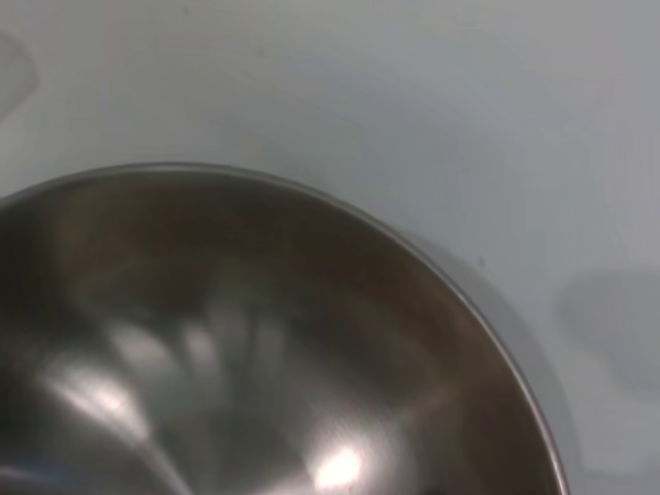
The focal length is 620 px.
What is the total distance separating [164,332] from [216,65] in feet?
0.420

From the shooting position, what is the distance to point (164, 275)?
0.277m

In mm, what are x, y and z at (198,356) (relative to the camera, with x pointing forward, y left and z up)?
(275, 61, -47)

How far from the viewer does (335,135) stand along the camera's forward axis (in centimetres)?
28.8

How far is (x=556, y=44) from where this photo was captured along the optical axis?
298 mm

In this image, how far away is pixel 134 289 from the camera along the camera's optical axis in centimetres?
27.8

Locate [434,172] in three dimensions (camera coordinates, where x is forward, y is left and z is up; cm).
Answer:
(28.0, -4.4, 3.4)

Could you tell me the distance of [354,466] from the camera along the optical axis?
25.9cm

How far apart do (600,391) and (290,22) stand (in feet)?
0.714

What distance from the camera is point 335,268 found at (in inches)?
10.64

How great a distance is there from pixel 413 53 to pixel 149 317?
0.568 feet

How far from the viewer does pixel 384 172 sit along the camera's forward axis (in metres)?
0.281

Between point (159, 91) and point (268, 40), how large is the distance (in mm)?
58

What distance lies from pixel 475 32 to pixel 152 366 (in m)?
0.216

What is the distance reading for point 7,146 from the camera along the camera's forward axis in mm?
287

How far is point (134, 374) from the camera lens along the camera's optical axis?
0.275 m

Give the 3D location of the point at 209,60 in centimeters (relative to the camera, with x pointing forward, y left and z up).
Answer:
(30.0, 6.1, 9.0)

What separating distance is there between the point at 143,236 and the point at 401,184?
0.381 ft
